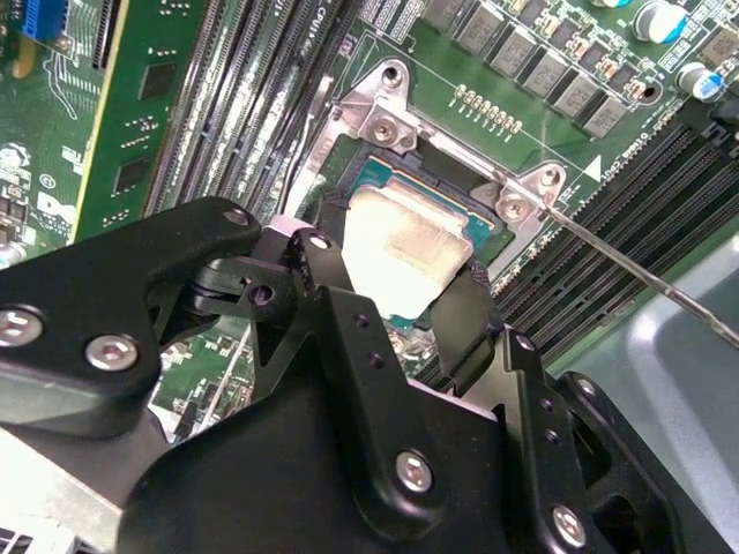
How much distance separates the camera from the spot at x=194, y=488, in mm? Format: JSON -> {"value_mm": 53}
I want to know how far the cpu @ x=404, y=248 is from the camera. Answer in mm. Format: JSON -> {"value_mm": 144}
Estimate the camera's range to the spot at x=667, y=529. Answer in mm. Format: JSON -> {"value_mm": 80}
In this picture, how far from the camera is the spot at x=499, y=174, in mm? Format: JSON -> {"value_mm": 133}
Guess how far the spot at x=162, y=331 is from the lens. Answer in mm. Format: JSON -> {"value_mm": 89}
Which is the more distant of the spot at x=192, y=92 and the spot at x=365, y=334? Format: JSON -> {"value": "spot at x=192, y=92"}
